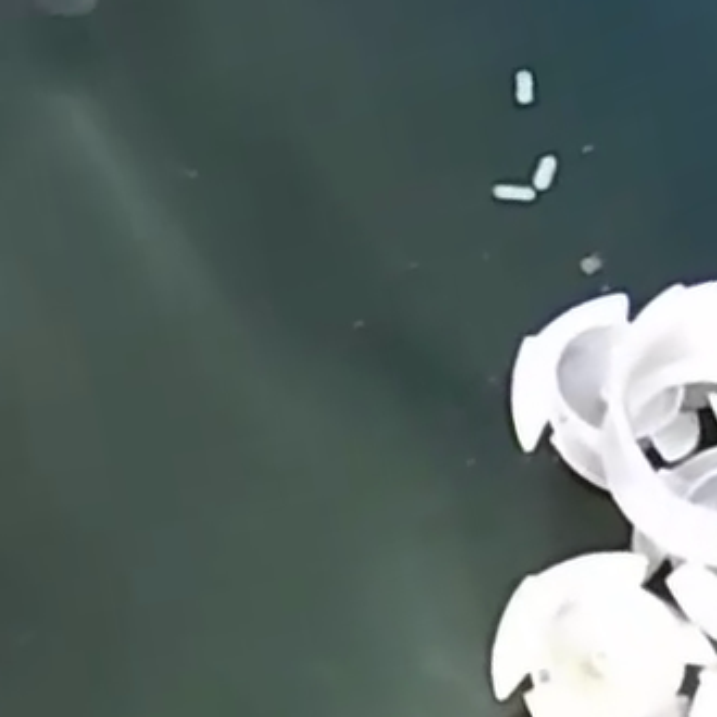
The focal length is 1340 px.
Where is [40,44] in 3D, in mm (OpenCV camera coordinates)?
(-79, -77, 334)

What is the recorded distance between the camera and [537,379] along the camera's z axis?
0.294 metres

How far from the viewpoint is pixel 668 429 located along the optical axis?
0.291m

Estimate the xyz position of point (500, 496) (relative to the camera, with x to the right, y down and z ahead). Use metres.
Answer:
(0.031, 0.030, 0.290)

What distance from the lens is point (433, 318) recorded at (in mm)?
310

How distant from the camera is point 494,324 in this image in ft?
1.025

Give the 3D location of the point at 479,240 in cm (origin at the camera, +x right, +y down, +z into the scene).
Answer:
(2.8, -2.7, 31.9)

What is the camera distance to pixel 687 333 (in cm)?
28.0

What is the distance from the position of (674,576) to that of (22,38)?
0.666 ft

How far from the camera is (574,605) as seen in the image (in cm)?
26.9

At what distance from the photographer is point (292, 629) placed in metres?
0.275

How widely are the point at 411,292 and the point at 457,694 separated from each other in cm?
9.4

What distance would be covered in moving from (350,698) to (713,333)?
0.105m

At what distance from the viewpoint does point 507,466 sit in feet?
0.962

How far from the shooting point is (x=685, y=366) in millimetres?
286
